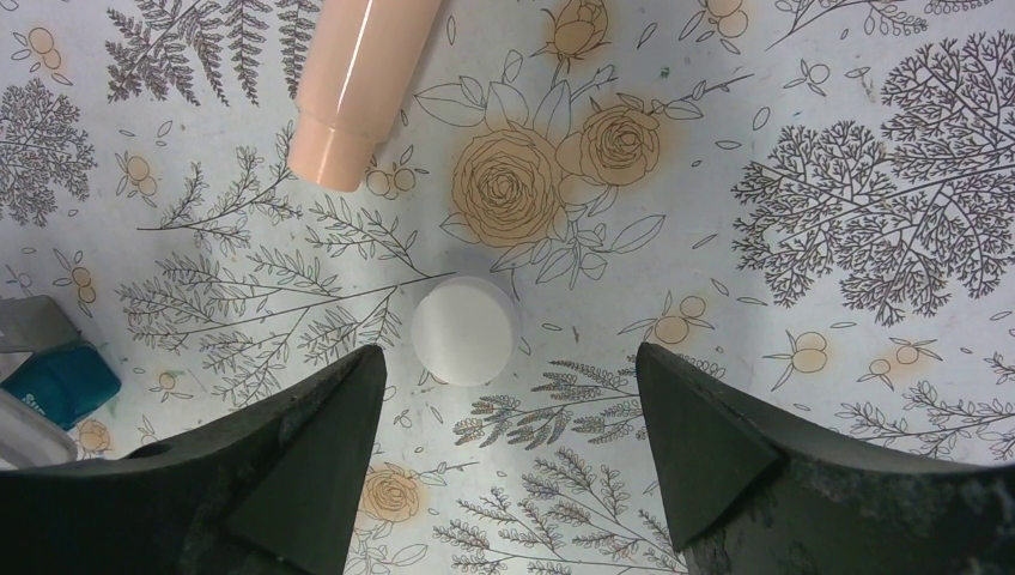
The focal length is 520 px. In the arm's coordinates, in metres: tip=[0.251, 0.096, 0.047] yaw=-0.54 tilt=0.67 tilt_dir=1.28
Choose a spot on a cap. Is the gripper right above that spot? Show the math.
Cap: pixel (329, 155)
Where the gripper would land: (534, 315)
Offset right in the picture ≈ -0.062 m
Offset up in the picture ≈ 0.057 m
Picture right, in the arm's axes = (cos(yaw), sin(yaw)) = (cos(-0.54), sin(-0.54)) = (0.858, -0.514)
Picture up, in the arm's axes = (-sin(yaw), cos(yaw)) = (0.514, 0.858)
Move = offset right · picture right + offset up · picture up = -0.062 · (0.858, -0.514) + 0.057 · (0.514, 0.858) = (-0.024, 0.081) m
New position = tip + move = (0.251, 0.096) + (-0.024, 0.081) = (0.227, 0.177) m
Length of the move = √((-0.024)² + 0.081²) = 0.084 m
Lined up (within 0.02 m)? 0.084 ≥ 0.02, so no
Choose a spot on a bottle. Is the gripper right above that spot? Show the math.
Bottle: pixel (371, 32)
Where the gripper would land: (534, 315)
Offset right in the picture ≈ -0.043 m
Offset up in the picture ≈ 0.092 m
Picture right, in the arm's axes = (cos(yaw), sin(yaw)) = (cos(-0.54), sin(-0.54)) = (0.858, -0.514)
Picture up, in the arm's axes = (-sin(yaw), cos(yaw)) = (0.514, 0.858)
Move = offset right · picture right + offset up · picture up = -0.043 · (0.858, -0.514) + 0.092 · (0.514, 0.858) = (0.010, 0.101) m
New position = tip + move = (0.251, 0.096) + (0.010, 0.101) = (0.261, 0.197) m
Length of the move = √(0.010² + 0.101²) = 0.101 m
Lined up (within 0.02 m)? 0.101 ≥ 0.02, so no
